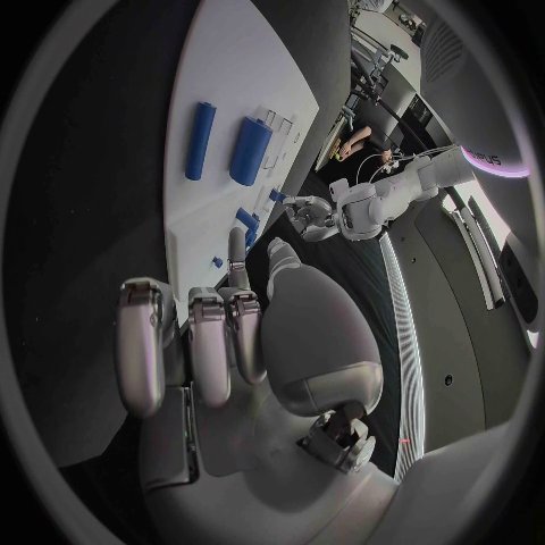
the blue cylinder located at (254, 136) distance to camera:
13.4 cm
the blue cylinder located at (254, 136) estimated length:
6.0 cm
